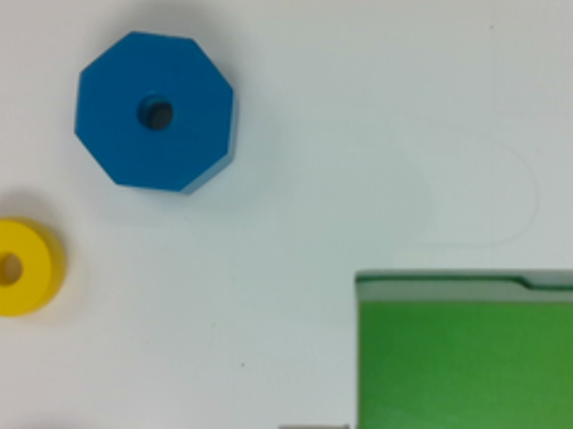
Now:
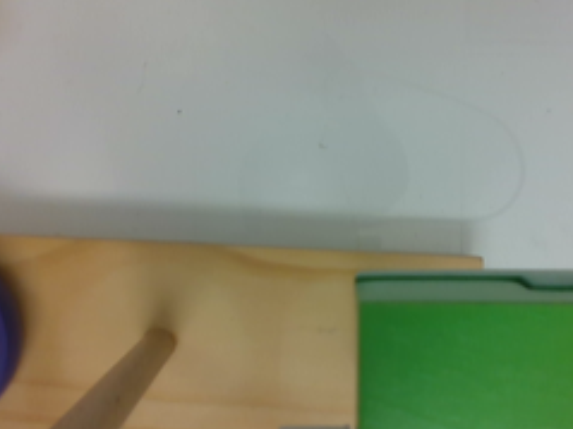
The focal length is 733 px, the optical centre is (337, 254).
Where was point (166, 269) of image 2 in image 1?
out of view
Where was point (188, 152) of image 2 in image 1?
[251, 400]
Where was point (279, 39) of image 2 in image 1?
[332, 298]
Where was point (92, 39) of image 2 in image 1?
[167, 305]
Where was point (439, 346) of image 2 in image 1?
moved
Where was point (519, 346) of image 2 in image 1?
moved
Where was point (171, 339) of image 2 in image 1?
out of view
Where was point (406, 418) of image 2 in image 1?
moved
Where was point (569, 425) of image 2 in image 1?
moved
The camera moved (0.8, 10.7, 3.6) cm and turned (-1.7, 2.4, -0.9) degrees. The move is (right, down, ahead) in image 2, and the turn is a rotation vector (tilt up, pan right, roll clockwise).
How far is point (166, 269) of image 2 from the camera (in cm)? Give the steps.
Same point in image 1: out of view, so can't triangulate
Estimated depth ≈ 31.4 cm
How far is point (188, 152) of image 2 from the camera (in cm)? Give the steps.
Same point in image 1: (251, 400)
Lens distortion: small
With the camera's turn undone = (251, 400) rotated by (1.7, -2.4, 0.9) degrees = (218, 377)
Shift in y = 377 - 152 = 225 px
Pixels from centre = 377 - 254 = 123 px
Depth = (focal length · move down - pixels from centre · move ahead) / shift = (733 · 10.7 - 123 · 3.6) / 225 = (7843.1 - 442.8) / 225 = 7400.3 / 225 = 32.9 cm
